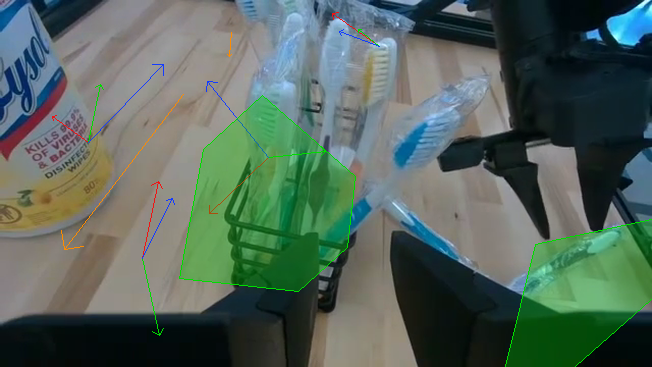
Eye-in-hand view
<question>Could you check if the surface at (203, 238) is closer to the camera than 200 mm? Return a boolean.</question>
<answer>False</answer>
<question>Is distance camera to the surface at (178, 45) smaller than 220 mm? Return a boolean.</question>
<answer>False</answer>
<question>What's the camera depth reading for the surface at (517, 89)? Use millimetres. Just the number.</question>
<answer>248</answer>
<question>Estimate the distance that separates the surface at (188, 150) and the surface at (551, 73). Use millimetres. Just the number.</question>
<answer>325</answer>
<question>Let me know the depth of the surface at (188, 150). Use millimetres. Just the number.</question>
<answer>345</answer>
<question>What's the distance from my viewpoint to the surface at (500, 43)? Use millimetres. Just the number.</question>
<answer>252</answer>
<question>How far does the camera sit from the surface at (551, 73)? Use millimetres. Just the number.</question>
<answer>223</answer>
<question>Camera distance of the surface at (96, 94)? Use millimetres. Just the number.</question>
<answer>380</answer>
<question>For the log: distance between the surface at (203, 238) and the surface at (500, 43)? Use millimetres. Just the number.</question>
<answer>288</answer>
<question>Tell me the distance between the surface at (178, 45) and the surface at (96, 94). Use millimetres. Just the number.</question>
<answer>140</answer>
